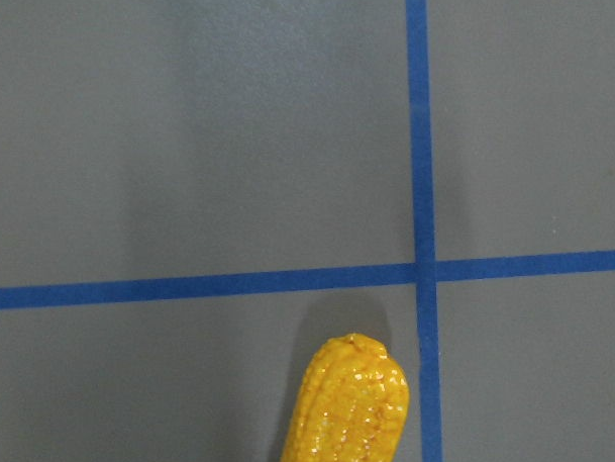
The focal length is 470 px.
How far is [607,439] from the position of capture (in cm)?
22.5

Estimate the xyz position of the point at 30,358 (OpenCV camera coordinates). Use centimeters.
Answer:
(-12.0, 5.5, 20.2)

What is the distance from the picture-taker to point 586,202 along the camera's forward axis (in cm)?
21.9

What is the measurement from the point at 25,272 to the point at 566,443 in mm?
261

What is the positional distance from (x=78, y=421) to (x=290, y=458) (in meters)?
0.095

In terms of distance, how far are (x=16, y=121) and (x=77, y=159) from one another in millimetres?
29

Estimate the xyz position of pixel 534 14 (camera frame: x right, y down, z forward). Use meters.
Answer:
(0.105, -0.100, 0.214)

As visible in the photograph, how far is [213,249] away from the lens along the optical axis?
0.678 ft

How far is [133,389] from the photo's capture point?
20.6cm

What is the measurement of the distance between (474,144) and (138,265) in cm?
16.0

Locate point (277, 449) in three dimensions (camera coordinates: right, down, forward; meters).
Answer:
(-0.014, 0.099, 0.212)

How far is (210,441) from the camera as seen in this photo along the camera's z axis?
0.688 feet

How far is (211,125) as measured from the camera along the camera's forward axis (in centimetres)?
20.5

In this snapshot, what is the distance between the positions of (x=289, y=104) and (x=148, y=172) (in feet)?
0.224

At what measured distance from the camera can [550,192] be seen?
8.56 inches

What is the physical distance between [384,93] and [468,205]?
64 mm

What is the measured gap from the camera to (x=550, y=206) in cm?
21.8

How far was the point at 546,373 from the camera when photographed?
22.1 centimetres
